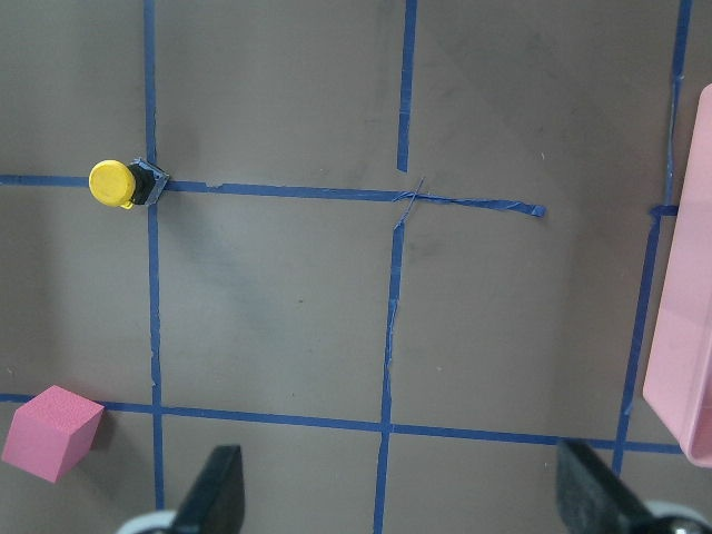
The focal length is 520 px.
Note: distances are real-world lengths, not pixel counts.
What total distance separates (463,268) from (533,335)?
0.314ft

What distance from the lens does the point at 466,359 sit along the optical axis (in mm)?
514

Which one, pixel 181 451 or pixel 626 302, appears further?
pixel 181 451

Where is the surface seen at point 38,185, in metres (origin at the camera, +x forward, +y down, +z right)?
(0.513, -0.083, -0.318)

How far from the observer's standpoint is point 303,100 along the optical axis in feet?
1.572

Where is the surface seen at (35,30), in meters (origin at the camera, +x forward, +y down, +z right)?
(0.485, -0.226, -0.305)

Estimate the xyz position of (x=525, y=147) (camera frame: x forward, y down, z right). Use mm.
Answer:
(472, -111, 154)

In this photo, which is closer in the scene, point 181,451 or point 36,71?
point 36,71

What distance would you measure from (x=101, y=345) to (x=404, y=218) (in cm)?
34.1

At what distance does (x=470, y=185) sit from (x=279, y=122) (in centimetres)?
18.7

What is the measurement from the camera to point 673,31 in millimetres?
445

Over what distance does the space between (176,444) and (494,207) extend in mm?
412

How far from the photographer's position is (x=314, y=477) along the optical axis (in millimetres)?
550

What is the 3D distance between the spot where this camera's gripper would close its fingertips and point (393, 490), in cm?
42.4

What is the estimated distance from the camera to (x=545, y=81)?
460mm

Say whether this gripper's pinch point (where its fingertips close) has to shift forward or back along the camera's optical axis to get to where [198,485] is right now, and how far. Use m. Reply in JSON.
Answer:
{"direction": "back", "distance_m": 0.038}

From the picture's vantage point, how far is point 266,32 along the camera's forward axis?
0.470 m

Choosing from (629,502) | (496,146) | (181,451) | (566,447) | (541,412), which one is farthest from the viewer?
(181,451)

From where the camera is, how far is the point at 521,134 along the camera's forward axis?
1.543 ft

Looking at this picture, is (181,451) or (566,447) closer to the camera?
(566,447)

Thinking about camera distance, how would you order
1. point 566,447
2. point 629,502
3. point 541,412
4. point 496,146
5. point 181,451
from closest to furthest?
point 629,502 → point 566,447 → point 496,146 → point 541,412 → point 181,451

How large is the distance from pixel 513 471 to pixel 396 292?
0.734 feet

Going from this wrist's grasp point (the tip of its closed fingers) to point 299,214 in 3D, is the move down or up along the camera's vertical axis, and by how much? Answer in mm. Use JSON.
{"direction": "up", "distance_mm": 111}

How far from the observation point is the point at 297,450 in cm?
54.5

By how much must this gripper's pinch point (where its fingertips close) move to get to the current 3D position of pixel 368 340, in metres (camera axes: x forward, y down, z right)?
(0.357, 0.014, -0.001)

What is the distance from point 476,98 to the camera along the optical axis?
0.467 m

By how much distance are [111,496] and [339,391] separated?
0.947 feet
